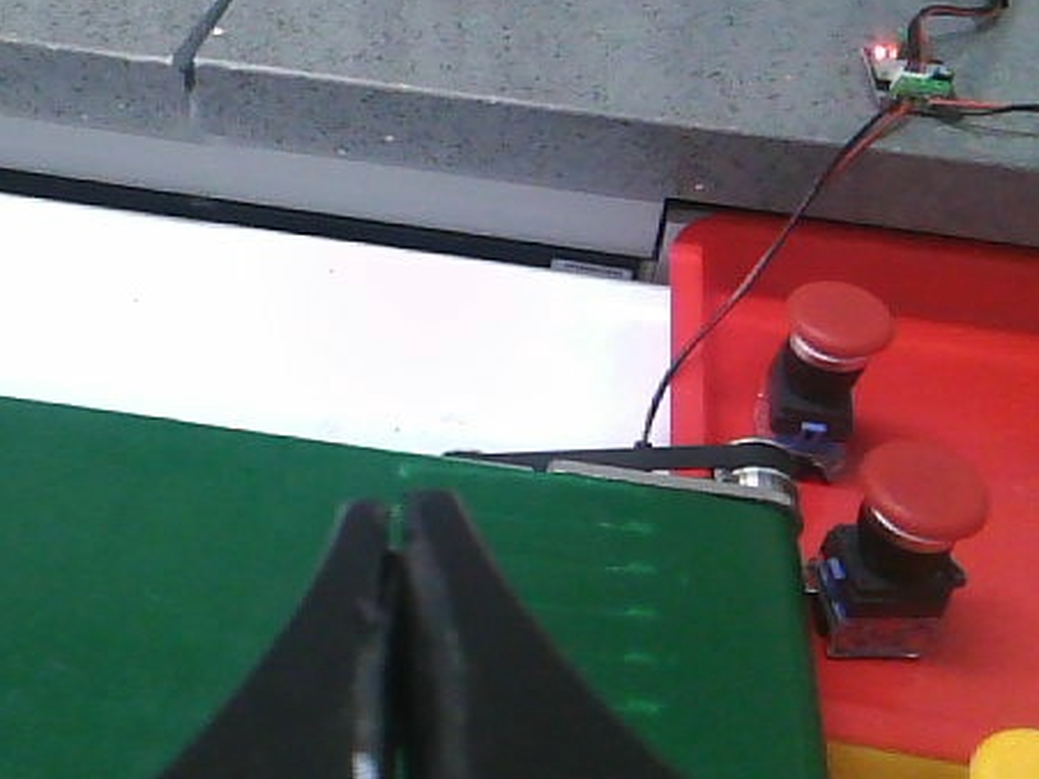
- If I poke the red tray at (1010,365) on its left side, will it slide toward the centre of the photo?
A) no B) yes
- A
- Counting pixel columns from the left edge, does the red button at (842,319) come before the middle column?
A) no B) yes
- A
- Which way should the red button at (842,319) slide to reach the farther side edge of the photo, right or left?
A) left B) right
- A
